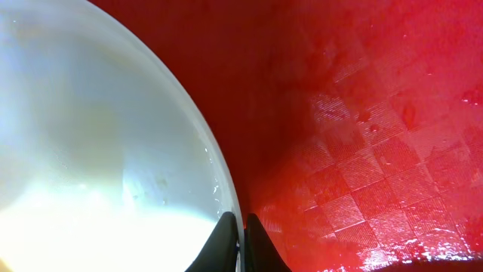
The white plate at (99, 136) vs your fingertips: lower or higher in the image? higher
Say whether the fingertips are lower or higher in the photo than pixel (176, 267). higher
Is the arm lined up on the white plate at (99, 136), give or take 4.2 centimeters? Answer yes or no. no
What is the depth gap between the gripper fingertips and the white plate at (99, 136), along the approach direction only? 2.2 centimeters
